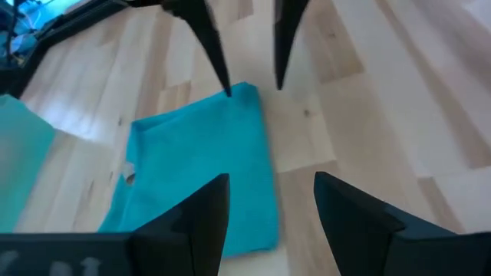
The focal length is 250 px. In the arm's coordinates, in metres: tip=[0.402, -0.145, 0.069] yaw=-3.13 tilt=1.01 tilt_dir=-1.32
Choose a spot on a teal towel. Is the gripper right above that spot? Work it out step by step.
Teal towel: at (193, 142)
Spot straight below the gripper: (303, 229)
Offset right in the picture ≈ -0.093 m
Offset up in the picture ≈ 0.090 m
Picture right, in the arm's axes = (cos(yaw), sin(yaw)) = (cos(-3.13), sin(-3.13)) = (-1.000, -0.012)
Picture up, in the arm's axes = (-sin(yaw), cos(yaw)) = (0.012, -1.000)
Move = offset right · picture right + offset up · picture up = -0.093 · (-1.000, -0.012) + 0.090 · (0.012, -1.000) = (0.094, -0.089) m
Goal = tip + move = (0.402, -0.145) + (0.094, -0.089) = (0.496, -0.234) m
Length of the move = √(0.094² + (-0.089)²) = 0.129 m
Lined up (within 0.02 m)? 0.129 ≥ 0.02, so no
